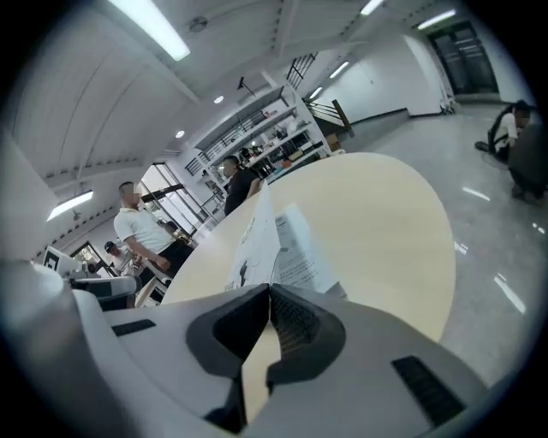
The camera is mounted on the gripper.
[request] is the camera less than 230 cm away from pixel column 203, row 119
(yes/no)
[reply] No
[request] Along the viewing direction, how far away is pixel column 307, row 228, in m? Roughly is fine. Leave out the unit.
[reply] 0.23
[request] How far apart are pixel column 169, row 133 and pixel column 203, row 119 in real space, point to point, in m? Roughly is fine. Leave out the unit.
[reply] 2.07
